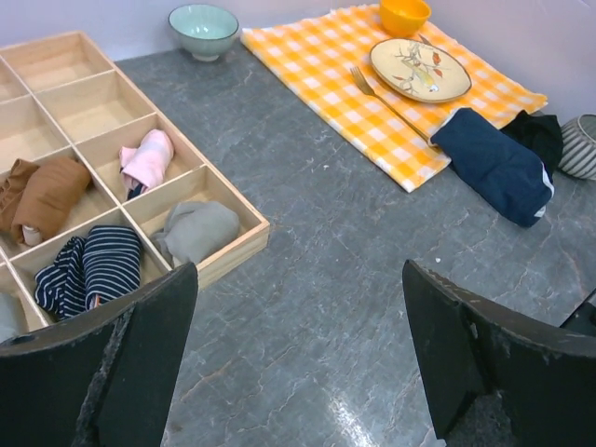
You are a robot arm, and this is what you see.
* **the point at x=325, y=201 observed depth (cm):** 49.8
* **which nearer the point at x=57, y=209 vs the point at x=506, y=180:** point at x=57, y=209
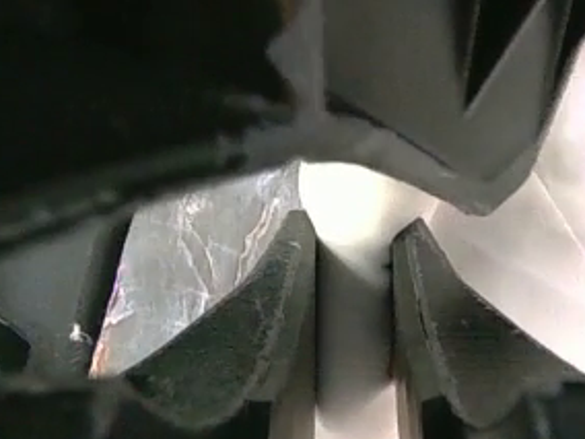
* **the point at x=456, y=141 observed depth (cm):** 9.8
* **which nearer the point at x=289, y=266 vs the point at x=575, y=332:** point at x=289, y=266
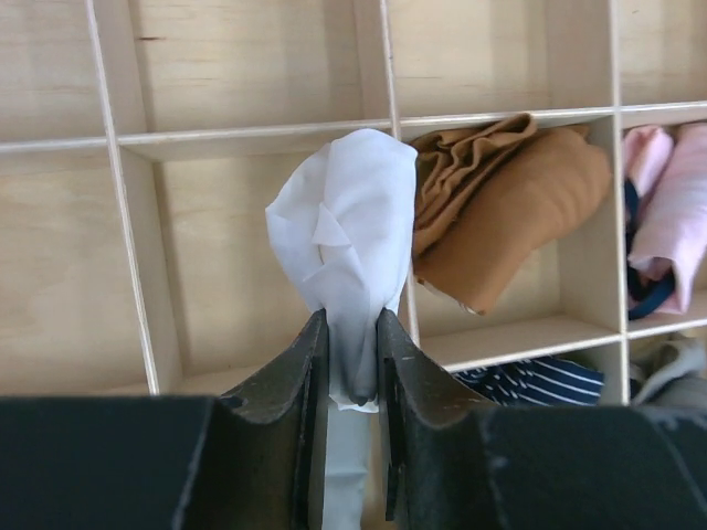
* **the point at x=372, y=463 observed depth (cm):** 22.4
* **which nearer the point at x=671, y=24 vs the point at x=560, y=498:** point at x=560, y=498
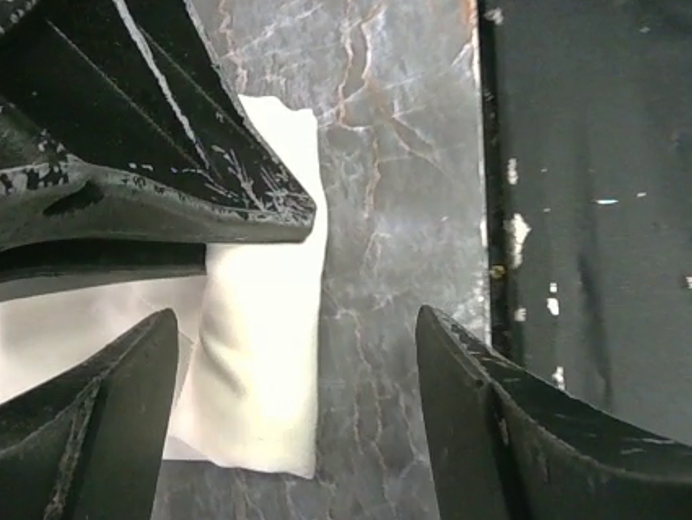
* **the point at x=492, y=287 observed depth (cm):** 16.2
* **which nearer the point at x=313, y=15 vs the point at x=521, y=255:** point at x=521, y=255
